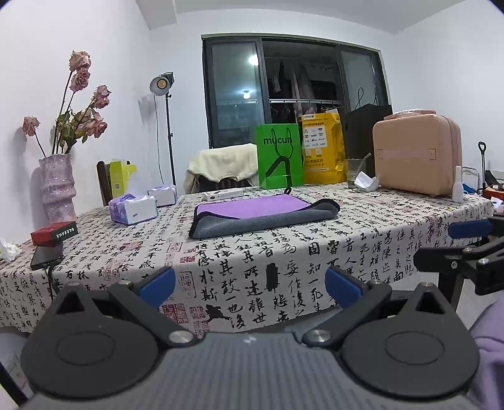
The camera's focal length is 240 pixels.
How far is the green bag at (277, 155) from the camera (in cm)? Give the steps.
Actual size ≈ 18.6 cm
Opposite edges: (257, 157), (301, 153)
Apparent size = sqrt((301 - 257)^2 + (157 - 153)^2) = 44 px
Depth = focal length * actual size / apparent size = 240 * 18.6 / 44 = 101.5 cm
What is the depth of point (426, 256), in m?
0.139
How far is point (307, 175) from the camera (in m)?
1.027
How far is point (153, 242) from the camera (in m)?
0.406
